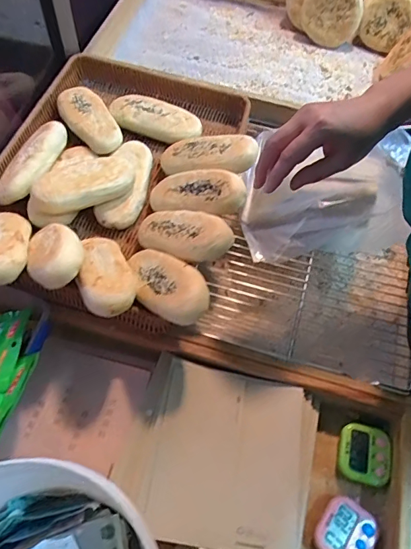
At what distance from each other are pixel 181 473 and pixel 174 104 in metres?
0.540

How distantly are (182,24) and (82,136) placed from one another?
0.470 metres

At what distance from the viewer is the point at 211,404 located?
527 millimetres

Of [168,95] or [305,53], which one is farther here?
[305,53]

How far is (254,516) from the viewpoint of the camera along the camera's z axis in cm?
47.9

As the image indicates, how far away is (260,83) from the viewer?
85.3 centimetres

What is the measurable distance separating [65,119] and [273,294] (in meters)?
0.407

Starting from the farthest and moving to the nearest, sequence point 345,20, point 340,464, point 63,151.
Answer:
point 345,20 → point 63,151 → point 340,464

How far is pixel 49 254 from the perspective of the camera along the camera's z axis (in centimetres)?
47.1

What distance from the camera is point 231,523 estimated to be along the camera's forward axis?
18.71 inches

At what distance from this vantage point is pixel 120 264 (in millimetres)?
512

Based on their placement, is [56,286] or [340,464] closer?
[56,286]

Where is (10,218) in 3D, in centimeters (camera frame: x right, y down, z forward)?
(-25.2, -7.2, 56.9)

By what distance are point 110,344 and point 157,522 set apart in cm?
20.8

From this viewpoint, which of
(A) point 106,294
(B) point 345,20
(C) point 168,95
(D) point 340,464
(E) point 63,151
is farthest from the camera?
(B) point 345,20

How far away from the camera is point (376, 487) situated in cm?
51.7

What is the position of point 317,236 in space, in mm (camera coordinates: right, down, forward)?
(150, -51, 588)

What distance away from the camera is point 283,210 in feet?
1.911

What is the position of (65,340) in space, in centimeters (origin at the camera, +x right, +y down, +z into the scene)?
(-17.7, 8.3, 55.6)

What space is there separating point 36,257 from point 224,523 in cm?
35.7

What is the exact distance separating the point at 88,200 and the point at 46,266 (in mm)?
149

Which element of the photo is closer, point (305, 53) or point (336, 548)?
point (336, 548)

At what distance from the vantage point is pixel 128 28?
869 mm
